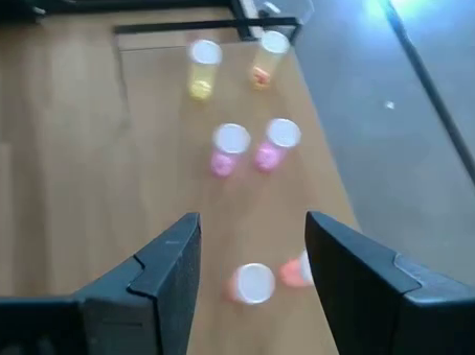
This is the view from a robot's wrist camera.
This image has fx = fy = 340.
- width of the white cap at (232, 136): 28 mm.
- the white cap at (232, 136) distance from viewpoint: 270 mm.
